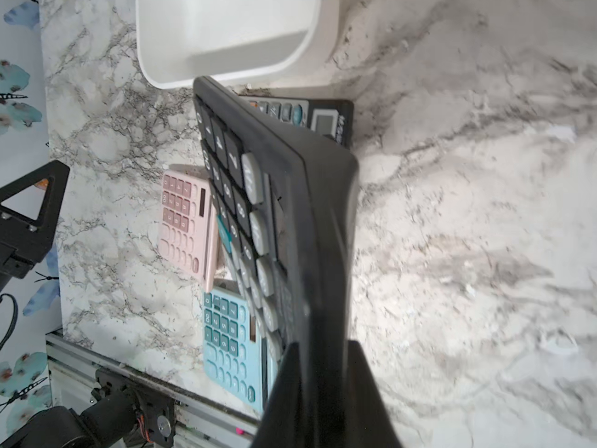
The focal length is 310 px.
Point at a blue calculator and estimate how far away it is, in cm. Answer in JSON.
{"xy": [231, 348], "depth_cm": 37.4}
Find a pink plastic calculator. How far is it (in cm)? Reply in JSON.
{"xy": [189, 224], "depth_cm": 39.5}
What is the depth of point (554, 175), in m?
0.235
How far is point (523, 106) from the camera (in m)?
0.241
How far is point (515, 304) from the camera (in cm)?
25.3
